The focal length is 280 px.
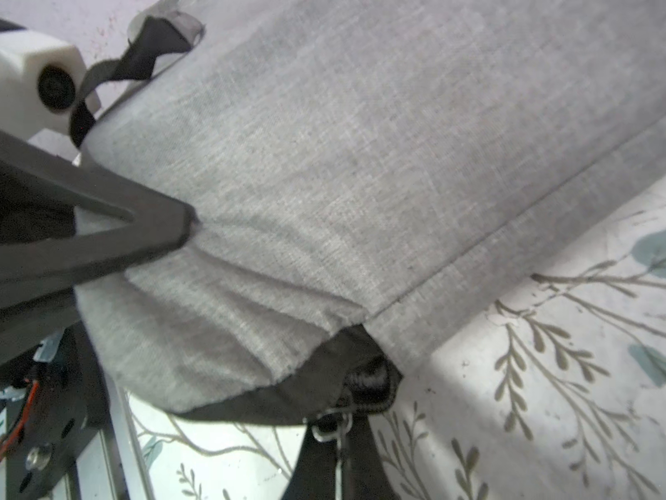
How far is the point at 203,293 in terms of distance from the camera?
0.079 meters

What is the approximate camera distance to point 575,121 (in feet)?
0.255

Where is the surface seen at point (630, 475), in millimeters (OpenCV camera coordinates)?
(83, 58, 76)

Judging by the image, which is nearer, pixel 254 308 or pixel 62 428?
pixel 254 308

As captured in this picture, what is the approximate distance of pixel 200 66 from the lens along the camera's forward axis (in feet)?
0.302

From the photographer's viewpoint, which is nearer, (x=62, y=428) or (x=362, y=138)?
(x=362, y=138)

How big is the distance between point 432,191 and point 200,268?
0.234 ft

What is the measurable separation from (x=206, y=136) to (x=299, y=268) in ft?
0.169

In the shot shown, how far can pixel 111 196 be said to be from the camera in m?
0.083

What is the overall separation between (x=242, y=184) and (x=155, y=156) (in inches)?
1.25

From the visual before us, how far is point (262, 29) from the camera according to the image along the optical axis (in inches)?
3.61

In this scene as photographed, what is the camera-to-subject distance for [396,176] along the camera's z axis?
0.080 m

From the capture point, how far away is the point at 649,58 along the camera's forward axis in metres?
0.076

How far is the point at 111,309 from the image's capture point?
7.8 centimetres

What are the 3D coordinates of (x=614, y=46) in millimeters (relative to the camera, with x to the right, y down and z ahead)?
(81, -54, 78)

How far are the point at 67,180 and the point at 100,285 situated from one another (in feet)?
0.098

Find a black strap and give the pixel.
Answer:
(151,47)

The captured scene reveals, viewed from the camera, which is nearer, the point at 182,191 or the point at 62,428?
the point at 182,191
